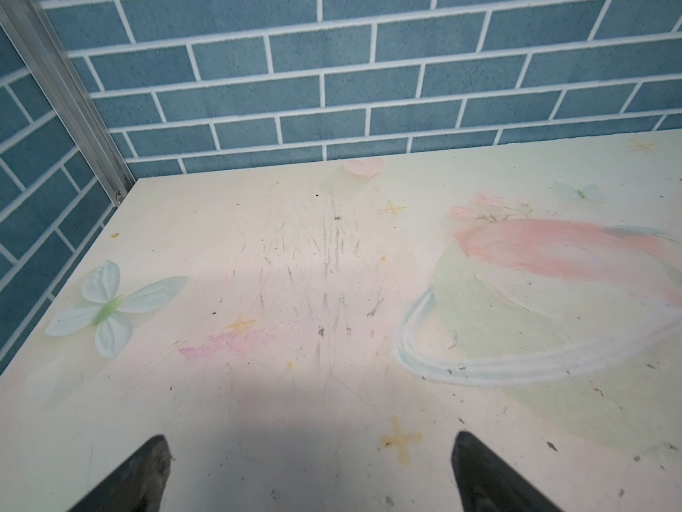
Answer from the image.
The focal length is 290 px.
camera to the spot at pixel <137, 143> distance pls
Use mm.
401 millimeters
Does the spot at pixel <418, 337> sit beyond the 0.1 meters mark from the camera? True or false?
true
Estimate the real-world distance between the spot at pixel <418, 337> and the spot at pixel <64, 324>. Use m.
0.301 meters
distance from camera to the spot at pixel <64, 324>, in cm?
22.3 centimeters
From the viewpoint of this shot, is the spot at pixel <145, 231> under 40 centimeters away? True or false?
true
